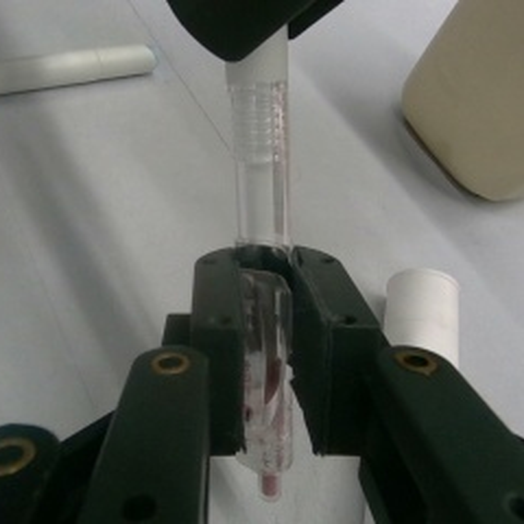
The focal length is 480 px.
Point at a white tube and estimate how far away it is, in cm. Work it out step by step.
Pixel: (420, 317)
Opposite edges: (385, 317), (457, 317)
Size in pixels = 457 - 385 = 72 px
True size ≈ 2.3 cm
Distance from the camera = focal length * true size / size in pixels = 480 * 2.3 / 72 = 15.3 cm
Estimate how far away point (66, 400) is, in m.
0.134
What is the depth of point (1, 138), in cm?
17.7
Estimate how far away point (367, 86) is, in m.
0.259
